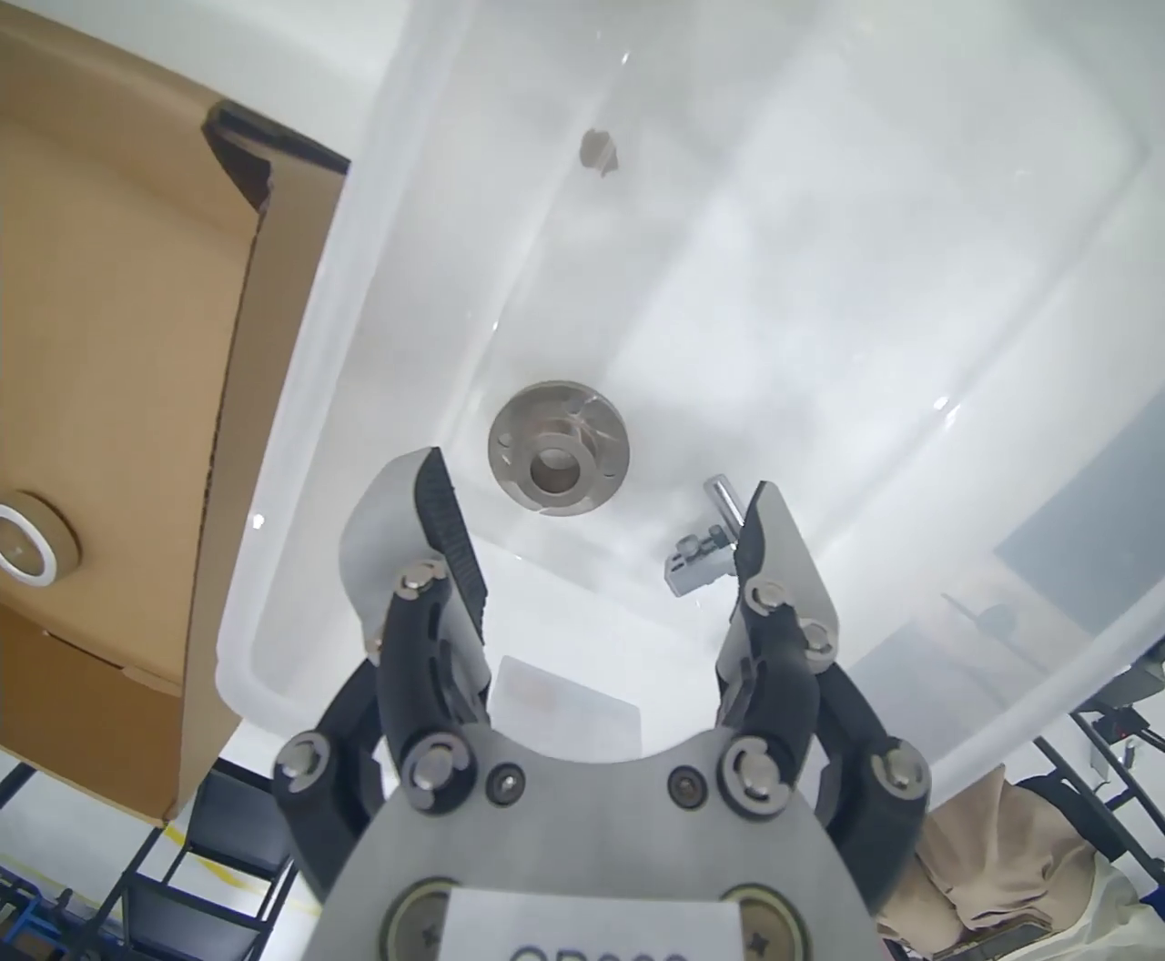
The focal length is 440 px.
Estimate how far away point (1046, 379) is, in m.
0.159
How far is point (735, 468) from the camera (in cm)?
18.2
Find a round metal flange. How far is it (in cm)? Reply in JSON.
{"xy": [555, 449], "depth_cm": 16.4}
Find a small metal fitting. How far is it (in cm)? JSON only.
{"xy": [695, 554], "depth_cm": 18.7}
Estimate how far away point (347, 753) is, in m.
0.076
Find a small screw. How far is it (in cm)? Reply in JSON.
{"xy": [599, 151], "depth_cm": 13.4}
